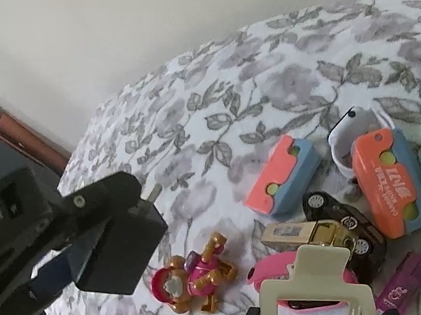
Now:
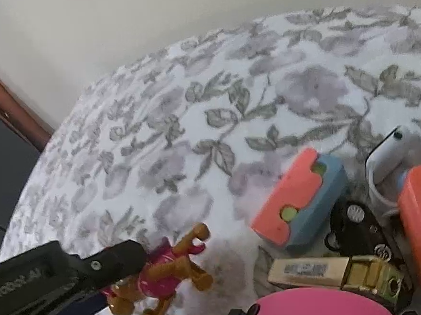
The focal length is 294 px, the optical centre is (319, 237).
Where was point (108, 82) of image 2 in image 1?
[116, 101]
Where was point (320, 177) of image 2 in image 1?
[295, 158]
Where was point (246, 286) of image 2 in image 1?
[246, 252]
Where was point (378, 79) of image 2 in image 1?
[344, 68]
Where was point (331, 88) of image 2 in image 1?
[306, 82]
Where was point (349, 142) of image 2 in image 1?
[321, 126]
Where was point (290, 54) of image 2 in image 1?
[272, 57]
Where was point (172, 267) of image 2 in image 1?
moved
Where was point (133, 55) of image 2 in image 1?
[136, 74]
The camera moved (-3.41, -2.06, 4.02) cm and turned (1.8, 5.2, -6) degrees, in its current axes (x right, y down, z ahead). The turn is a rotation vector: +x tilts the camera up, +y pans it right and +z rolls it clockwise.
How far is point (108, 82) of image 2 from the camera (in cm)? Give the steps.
Same point in image 1: (116, 101)
Lens distortion: too large to triangulate
Depth ≈ 46.8 cm
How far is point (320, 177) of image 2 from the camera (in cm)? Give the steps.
Same point in image 1: (295, 158)
Lens distortion: small
Corrected for the turn = (295, 158) rotated by (-1.8, -5.2, 6) degrees = (276, 164)
Disparity in x = 276 − 320 = -44 px
Pixels from centre = 276 − 319 = -43 px
Depth = (focal length × move right − pixels from centre × move ahead) ÷ disparity = (294 × (-3.41) − (-43) × 4.02) ÷ (-44) = (-1002.54 − (-172.86)) ÷ (-44) = -829.68 ÷ (-44) = 18.9 cm
